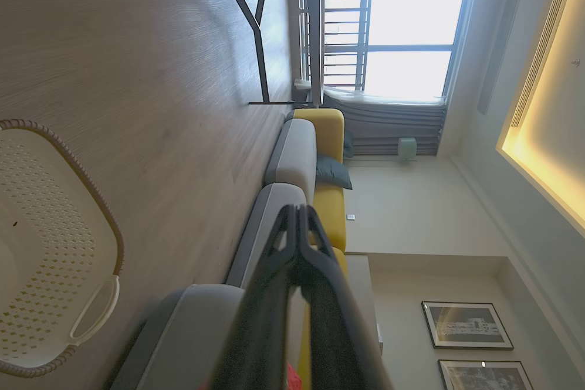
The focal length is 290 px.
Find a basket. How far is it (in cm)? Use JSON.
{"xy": [27, 243], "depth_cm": 45.7}
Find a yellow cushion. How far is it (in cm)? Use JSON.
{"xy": [327, 204], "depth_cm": 268.3}
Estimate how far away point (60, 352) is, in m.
0.372
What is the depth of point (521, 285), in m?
2.501
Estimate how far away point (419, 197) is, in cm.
342.2
